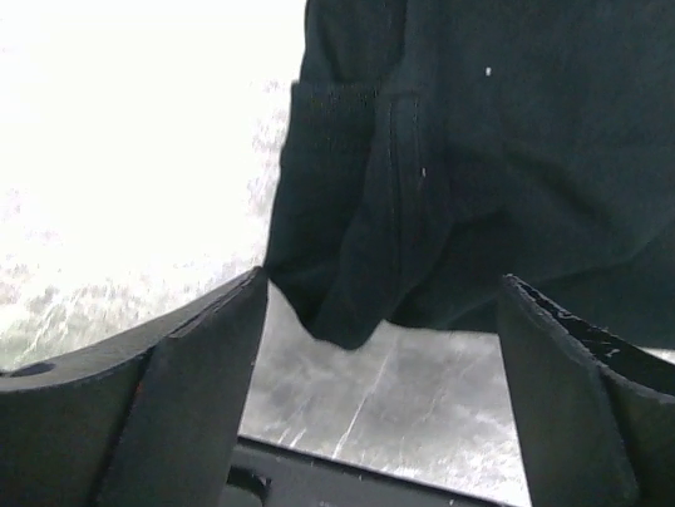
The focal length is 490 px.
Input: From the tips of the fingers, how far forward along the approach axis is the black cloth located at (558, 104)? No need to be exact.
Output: Moving straight along its axis, the tool tip reaches the level of the black cloth located at (558, 104) after 0.06 m.
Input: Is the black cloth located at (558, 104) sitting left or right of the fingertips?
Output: In this image, the black cloth located at (558, 104) sits on the gripper's right.
